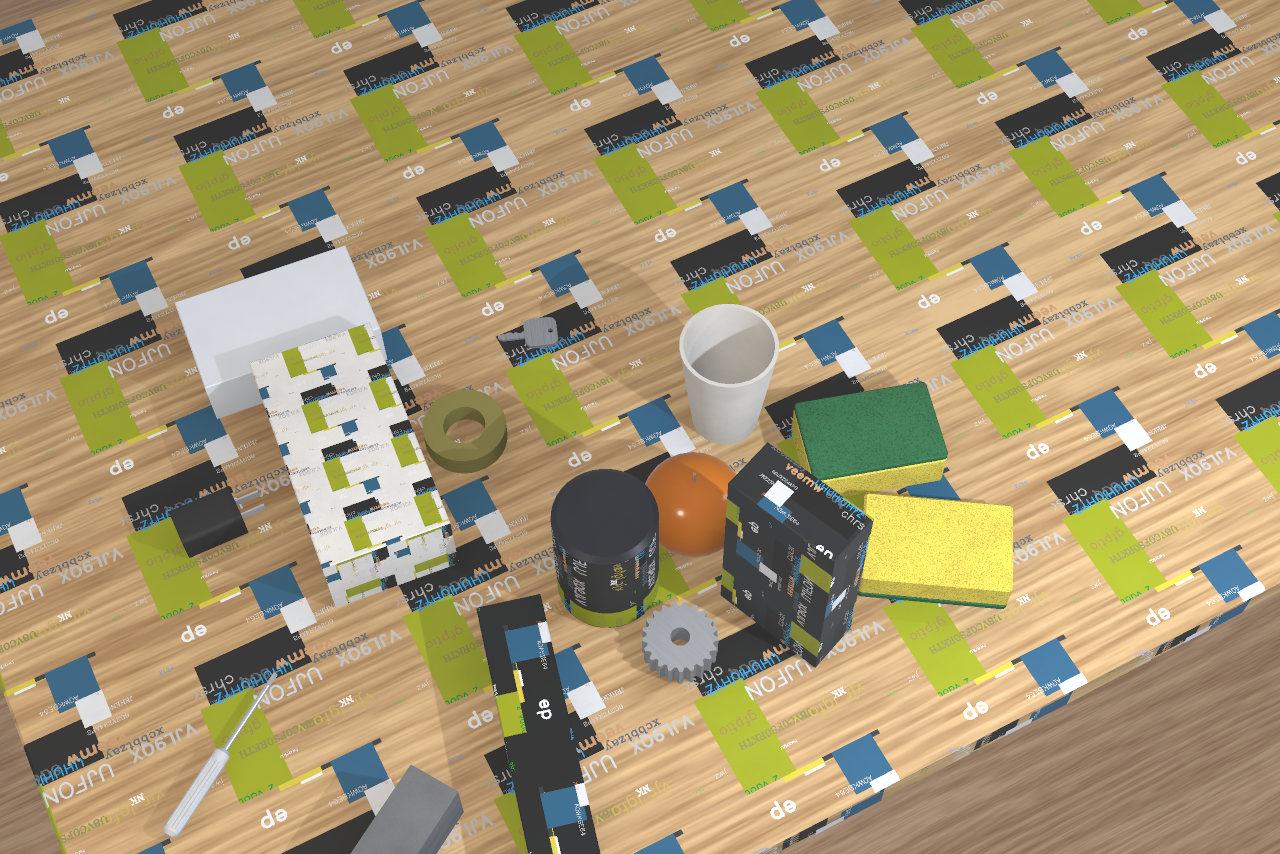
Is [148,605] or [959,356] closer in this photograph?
[148,605]

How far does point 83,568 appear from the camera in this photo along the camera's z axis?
1369 mm

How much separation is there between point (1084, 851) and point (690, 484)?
1.038 m

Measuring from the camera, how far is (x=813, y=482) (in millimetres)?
1206

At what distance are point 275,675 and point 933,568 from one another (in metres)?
0.474

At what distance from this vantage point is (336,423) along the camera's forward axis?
135.4 centimetres

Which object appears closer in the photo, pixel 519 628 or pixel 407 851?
pixel 407 851

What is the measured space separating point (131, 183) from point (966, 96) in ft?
2.327

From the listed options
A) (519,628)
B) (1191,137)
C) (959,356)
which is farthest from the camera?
(1191,137)

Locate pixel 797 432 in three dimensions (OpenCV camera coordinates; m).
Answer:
(0.118, 0.004, 1.395)

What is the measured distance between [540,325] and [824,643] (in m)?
0.356

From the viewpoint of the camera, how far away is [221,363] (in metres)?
1.404

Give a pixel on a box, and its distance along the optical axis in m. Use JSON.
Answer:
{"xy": [270, 321], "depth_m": 1.423}

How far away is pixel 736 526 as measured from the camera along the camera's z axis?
49.06 inches

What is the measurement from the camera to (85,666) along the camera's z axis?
1.329m

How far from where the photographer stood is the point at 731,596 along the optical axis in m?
1.339

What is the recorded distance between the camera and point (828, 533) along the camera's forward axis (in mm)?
1187

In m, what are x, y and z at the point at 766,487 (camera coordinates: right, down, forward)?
(0.082, 0.039, 1.204)
